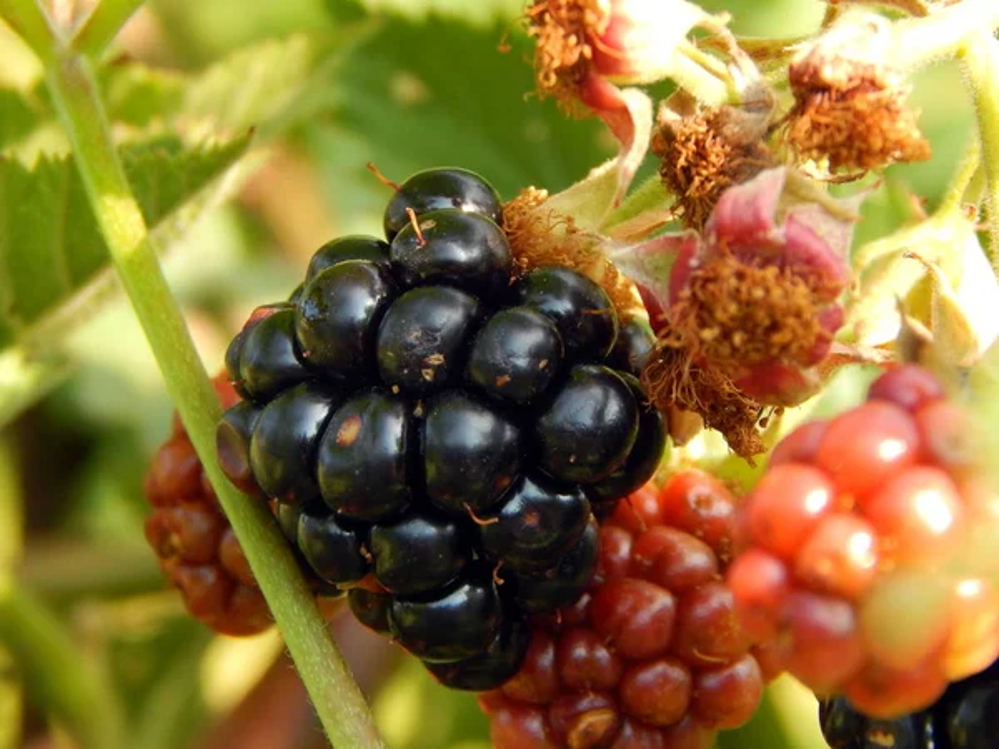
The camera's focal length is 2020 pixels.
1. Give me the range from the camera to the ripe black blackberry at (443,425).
0.092 m
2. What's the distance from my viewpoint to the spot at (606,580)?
0.103 m
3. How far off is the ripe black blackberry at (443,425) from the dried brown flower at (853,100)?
0.023 m
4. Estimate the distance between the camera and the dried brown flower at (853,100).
0.089 m
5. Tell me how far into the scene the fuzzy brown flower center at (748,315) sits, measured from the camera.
0.088 m
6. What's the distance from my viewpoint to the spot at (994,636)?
0.079 m
